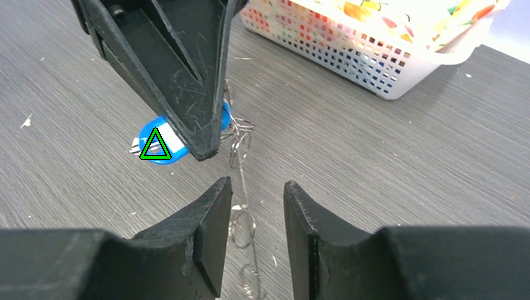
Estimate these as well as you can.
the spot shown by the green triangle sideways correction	left by 2 inches
